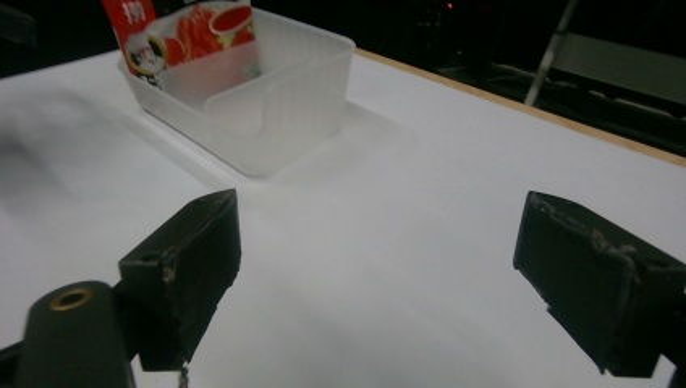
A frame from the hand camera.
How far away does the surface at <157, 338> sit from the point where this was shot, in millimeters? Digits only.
66
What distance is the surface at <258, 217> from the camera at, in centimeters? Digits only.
28.7
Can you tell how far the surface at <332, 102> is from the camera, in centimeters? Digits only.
34.1
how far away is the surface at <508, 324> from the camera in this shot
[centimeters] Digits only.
22.7
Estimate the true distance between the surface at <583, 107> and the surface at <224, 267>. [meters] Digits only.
2.046
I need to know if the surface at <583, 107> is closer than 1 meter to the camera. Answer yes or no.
no
